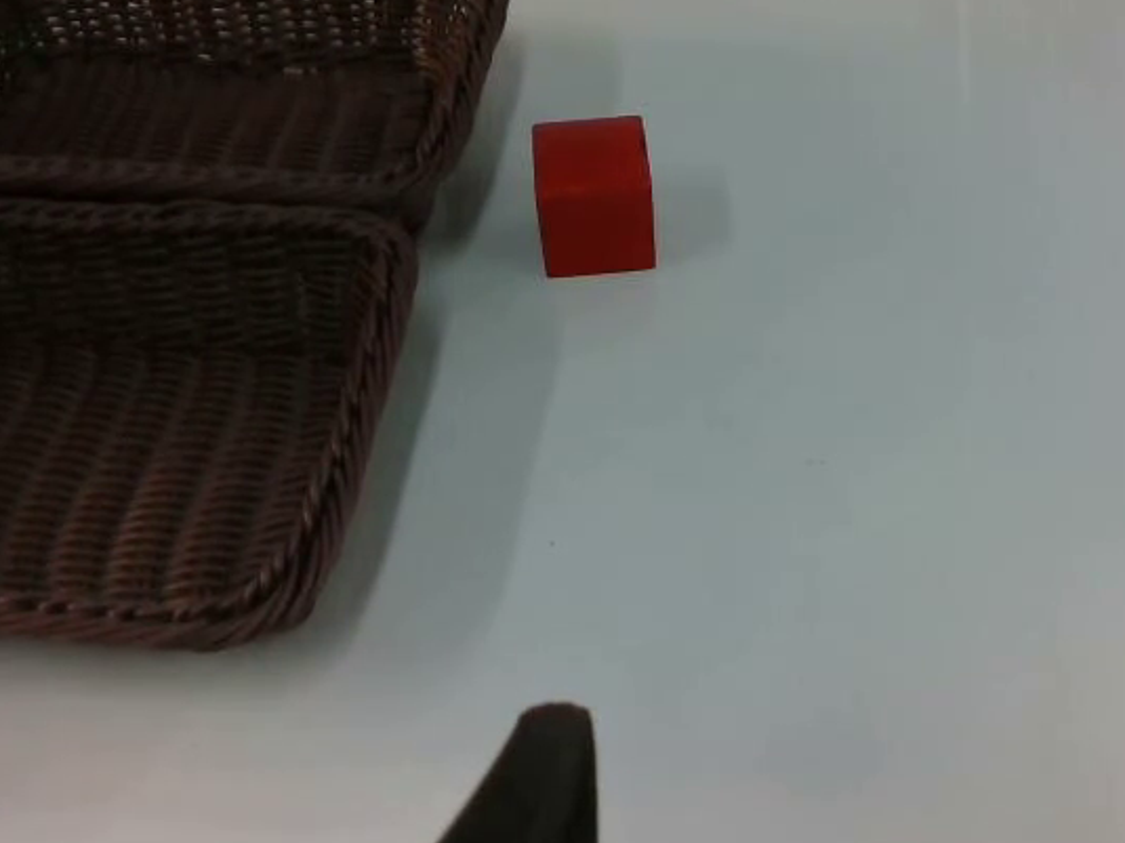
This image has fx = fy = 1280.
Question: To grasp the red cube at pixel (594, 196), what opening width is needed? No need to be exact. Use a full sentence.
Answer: The red cube at pixel (594, 196) is approximately 5 centimetres in width.

